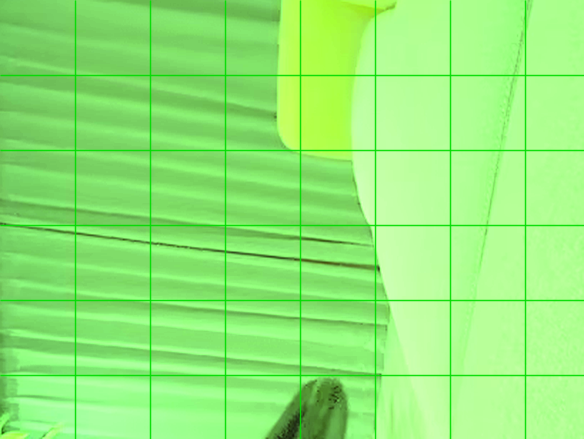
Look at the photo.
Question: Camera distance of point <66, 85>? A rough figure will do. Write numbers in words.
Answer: three hundred ninety-two centimetres

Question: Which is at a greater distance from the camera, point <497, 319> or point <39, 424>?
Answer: point <39, 424>

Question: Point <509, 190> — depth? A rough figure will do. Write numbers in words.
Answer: thirty-five centimetres

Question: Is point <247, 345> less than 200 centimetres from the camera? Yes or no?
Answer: no

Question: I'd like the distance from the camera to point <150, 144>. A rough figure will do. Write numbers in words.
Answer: three hundred ninety-five centimetres

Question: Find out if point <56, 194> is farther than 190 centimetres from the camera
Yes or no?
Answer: yes

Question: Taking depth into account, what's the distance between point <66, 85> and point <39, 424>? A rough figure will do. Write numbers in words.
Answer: one hundred eighty-seven centimetres

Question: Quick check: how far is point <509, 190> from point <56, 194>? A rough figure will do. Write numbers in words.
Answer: three hundred ninety centimetres

